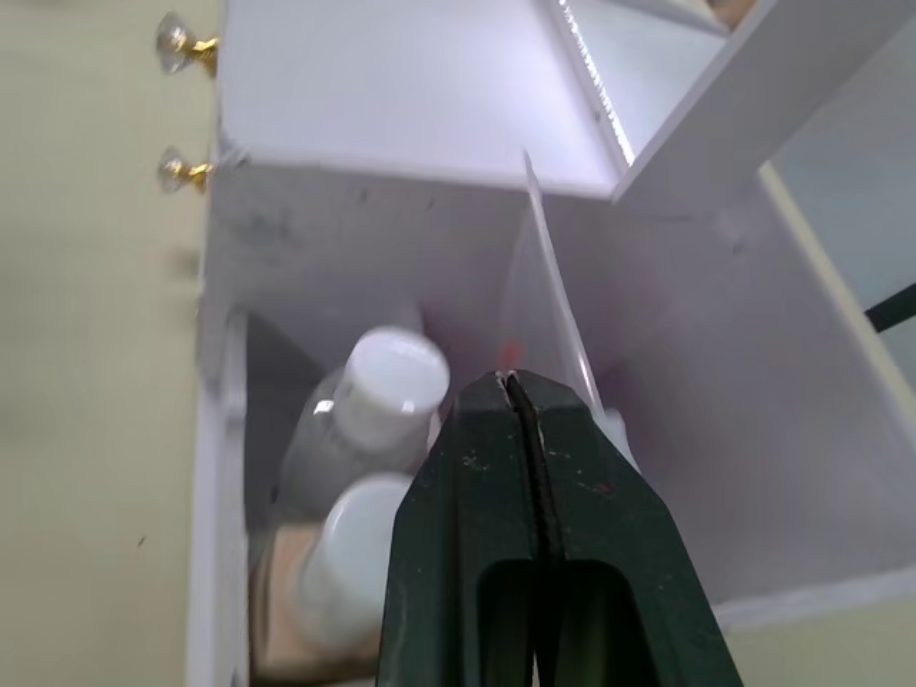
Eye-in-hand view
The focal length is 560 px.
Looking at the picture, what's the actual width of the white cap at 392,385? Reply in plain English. The breadth of the white cap at 392,385 is about 2.2 cm.
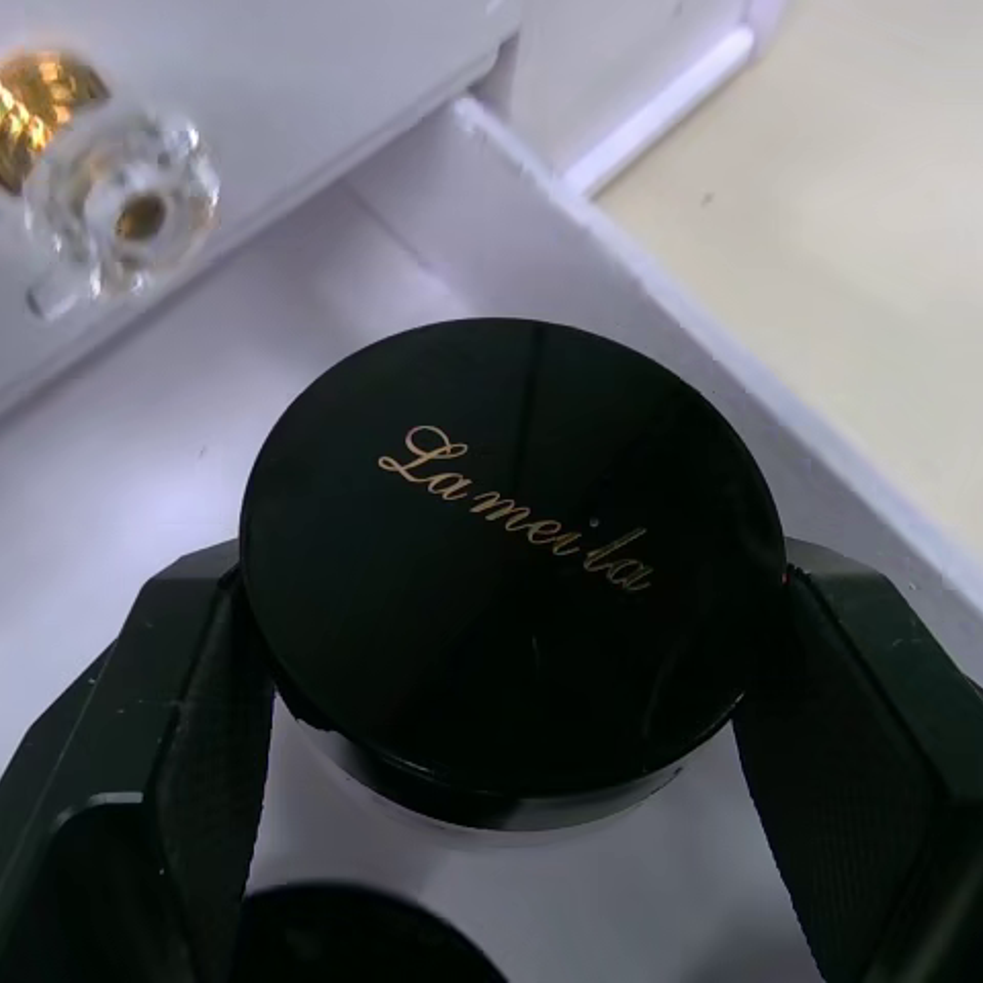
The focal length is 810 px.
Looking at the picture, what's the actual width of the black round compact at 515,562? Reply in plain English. The breadth of the black round compact at 515,562 is about 5.1 cm.
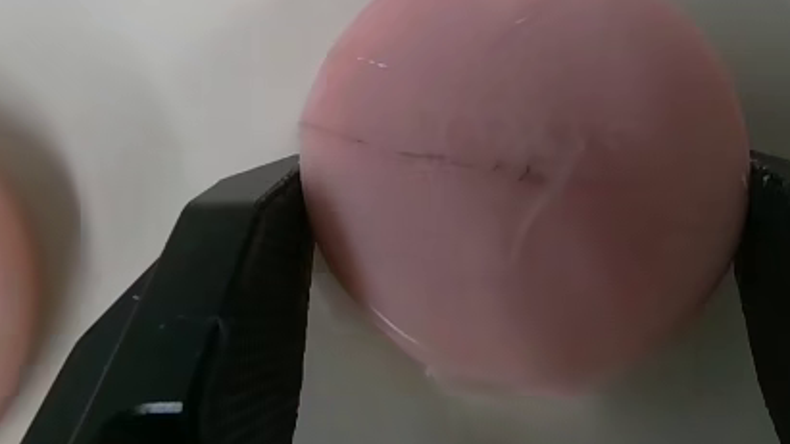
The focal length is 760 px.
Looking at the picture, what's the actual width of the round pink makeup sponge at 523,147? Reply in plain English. The breadth of the round pink makeup sponge at 523,147 is about 4.9 cm.
